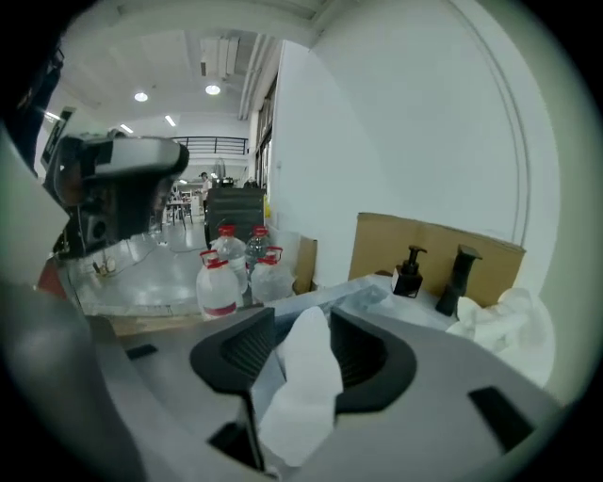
### Need depth of the bottles located at (221, 272) from the camera. Tell me briefly.
Somewhere near 69.5 cm.

### Along the viewing direction, how far away is the point at (327, 189)? Answer in a sentence.
The depth is 85.5 cm.

